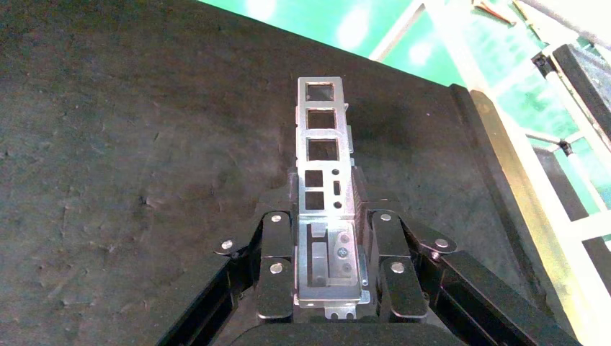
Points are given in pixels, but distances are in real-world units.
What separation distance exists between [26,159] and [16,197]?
0.060ft

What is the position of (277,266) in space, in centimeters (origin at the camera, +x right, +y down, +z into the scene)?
(-0.9, 2.7, 9.6)

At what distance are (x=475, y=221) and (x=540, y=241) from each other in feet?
0.231

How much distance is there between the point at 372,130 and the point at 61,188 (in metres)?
0.205

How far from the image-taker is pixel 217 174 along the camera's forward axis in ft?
0.587

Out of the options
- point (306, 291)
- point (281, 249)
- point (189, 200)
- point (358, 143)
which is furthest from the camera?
point (358, 143)

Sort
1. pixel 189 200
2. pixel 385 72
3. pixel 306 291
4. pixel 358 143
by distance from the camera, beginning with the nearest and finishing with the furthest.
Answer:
pixel 306 291
pixel 189 200
pixel 358 143
pixel 385 72

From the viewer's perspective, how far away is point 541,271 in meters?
0.256

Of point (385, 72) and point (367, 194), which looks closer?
point (367, 194)

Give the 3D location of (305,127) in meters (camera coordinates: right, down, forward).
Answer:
(-0.001, -0.027, 0.174)

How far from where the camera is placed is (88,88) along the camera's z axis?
16.7 centimetres

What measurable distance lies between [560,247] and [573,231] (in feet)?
0.468

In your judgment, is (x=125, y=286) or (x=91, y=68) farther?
(x=91, y=68)

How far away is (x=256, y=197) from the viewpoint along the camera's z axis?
0.602 feet

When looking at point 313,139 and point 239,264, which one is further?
point 313,139

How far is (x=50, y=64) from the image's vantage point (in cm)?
16.4

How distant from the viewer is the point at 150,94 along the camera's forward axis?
182 mm

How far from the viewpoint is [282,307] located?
83 millimetres

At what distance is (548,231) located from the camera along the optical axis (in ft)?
0.943

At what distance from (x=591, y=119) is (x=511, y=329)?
0.961 metres

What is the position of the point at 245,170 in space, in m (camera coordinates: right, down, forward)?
(-0.036, -0.004, 0.188)

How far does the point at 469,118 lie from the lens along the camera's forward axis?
32.3 centimetres

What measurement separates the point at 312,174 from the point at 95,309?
0.365 feet
